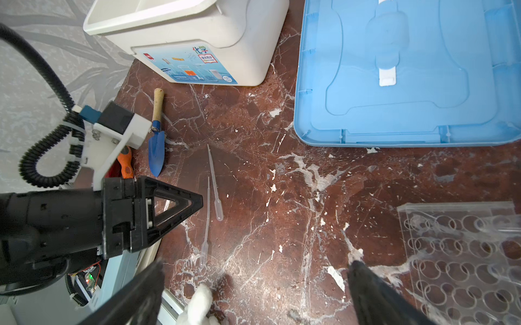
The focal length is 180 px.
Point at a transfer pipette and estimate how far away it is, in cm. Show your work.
Pixel: (219, 214)
Edge pixels: (209, 148), (220, 220)
Apparent size = sqrt((220 - 209)^2 + (220 - 148)^2) = 73 px
True size ≈ 13.2 cm
Distance from the camera = focal length * true size / apparent size = 180 * 13.2 / 73 = 32.5 cm
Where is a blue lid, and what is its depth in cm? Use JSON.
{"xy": [444, 48], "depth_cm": 23.6}
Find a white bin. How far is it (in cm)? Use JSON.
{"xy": [207, 42], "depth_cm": 26.3}
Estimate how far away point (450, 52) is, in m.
0.232
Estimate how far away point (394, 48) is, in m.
0.260
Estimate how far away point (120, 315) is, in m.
0.064
